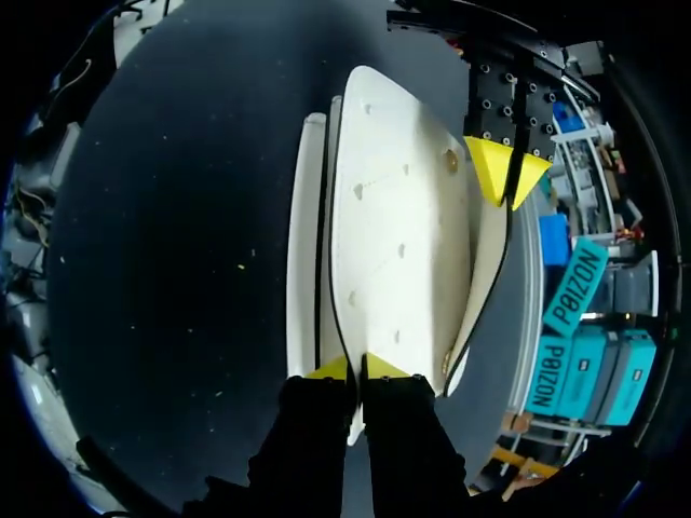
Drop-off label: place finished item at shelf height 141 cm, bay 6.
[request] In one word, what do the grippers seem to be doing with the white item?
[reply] Folding
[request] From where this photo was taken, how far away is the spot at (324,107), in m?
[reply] 0.142 metres
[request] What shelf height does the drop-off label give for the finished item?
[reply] The label gives a shelf height of 141 cm.
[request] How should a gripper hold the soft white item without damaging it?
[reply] Gently, by its edges.
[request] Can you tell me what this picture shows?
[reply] Two black grippers with yellow tips hold a white item with dark edging over a dark table, with shelves and teal boxes in the background.
